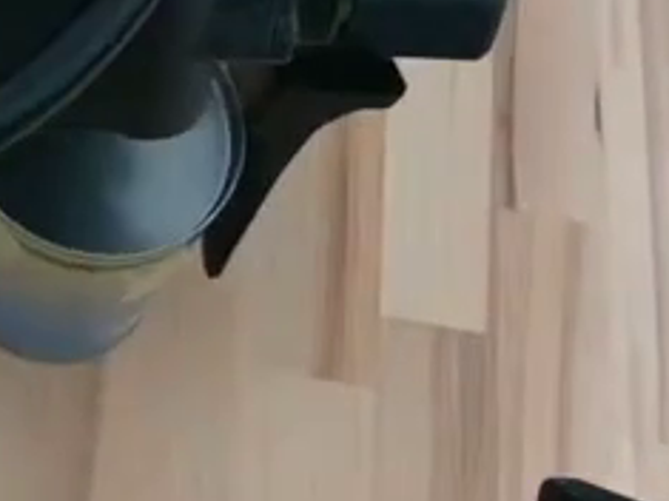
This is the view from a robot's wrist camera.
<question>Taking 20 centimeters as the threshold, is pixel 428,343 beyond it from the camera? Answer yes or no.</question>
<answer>Yes.</answer>
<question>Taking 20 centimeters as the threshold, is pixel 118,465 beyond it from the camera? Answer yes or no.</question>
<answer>Yes.</answer>
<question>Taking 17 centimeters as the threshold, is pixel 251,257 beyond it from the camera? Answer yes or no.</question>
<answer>Yes.</answer>
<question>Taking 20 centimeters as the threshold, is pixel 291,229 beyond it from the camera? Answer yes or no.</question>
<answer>Yes.</answer>
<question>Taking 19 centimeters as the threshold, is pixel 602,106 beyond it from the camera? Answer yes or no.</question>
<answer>Yes.</answer>
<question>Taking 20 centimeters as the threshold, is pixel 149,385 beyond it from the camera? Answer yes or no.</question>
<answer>Yes.</answer>
